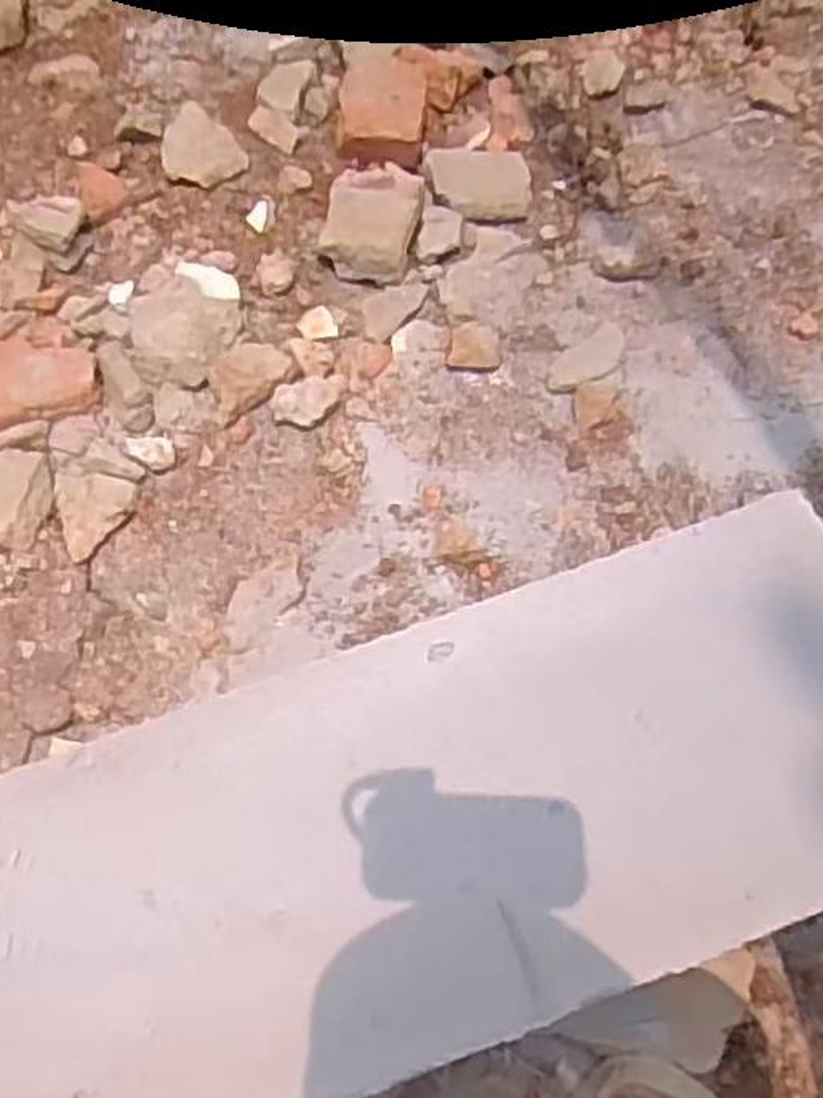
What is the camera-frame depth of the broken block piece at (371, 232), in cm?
88.6
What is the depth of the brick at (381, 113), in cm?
93.3
